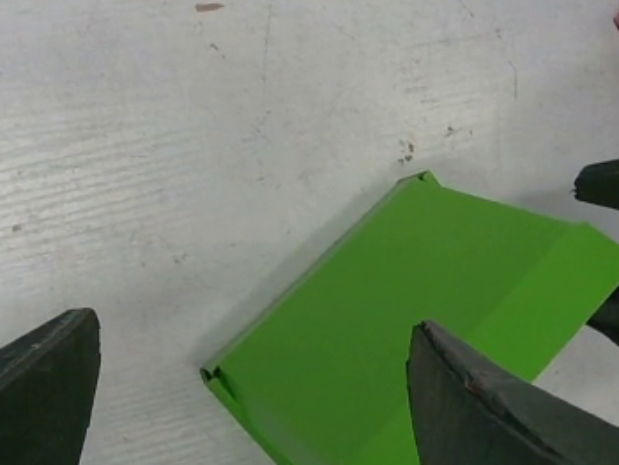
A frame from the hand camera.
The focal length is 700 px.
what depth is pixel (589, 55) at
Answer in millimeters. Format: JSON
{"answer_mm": 371}
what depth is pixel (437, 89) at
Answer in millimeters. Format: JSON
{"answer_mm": 338}
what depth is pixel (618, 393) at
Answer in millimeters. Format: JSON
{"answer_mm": 369}
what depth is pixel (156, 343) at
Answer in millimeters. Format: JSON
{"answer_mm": 286}
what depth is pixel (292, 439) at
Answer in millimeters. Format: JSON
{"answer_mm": 230}
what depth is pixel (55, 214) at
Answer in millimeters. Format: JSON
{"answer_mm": 274}
